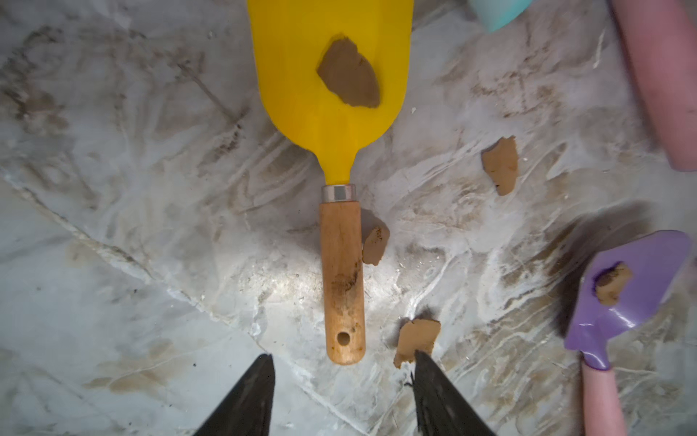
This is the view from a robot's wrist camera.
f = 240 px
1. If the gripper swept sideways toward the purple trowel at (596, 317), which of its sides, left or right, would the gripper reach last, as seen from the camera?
right
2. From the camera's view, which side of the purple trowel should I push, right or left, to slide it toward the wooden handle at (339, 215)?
right
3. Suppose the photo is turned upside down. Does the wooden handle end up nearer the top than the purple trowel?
no
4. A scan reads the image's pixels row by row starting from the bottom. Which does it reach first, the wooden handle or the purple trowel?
the purple trowel
